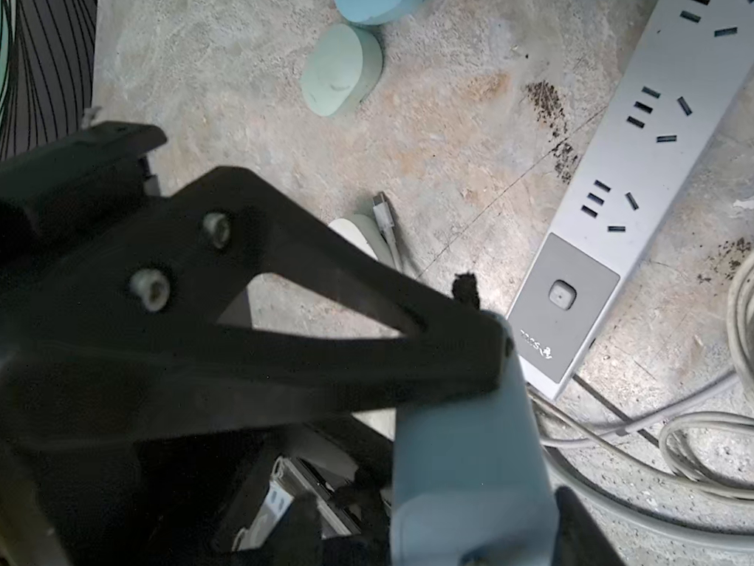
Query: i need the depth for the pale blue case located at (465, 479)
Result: 3.2 inches.
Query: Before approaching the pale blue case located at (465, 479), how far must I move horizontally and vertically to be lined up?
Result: Right 0.3 inches, up 0.7 inches.
